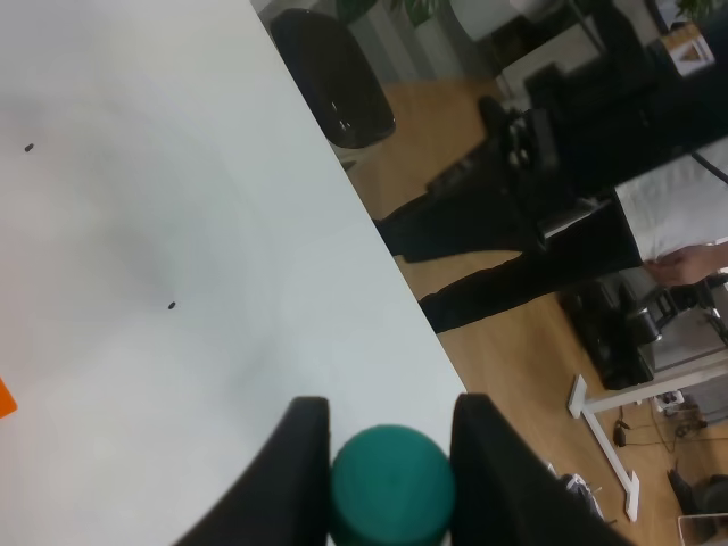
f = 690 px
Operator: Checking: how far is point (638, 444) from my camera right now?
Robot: Point (638, 444) sits about 257.0 centimetres away.
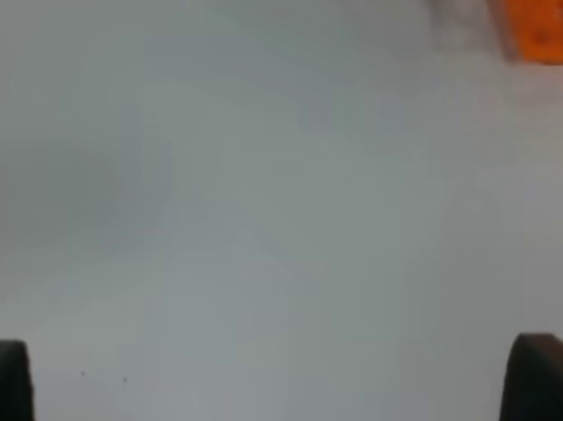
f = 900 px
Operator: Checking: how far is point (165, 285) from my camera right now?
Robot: Point (165, 285) sits about 37.1 centimetres away.
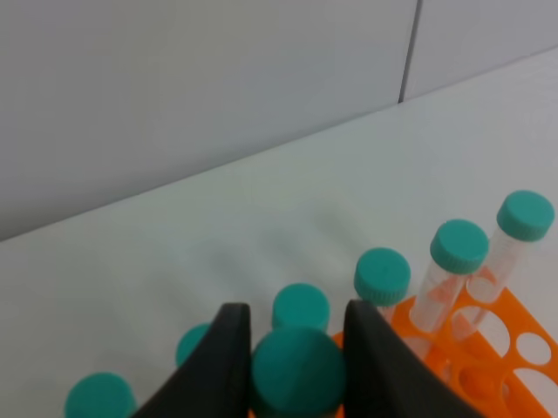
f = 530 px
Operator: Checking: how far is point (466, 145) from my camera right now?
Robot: Point (466, 145) sits about 41.0 centimetres away.
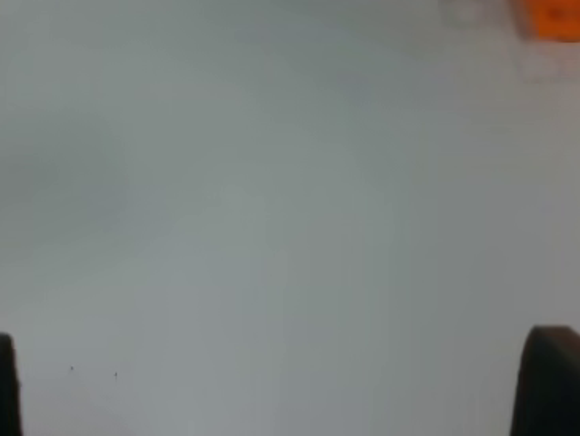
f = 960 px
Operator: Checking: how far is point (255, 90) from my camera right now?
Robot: Point (255, 90) sits about 41.8 centimetres away.
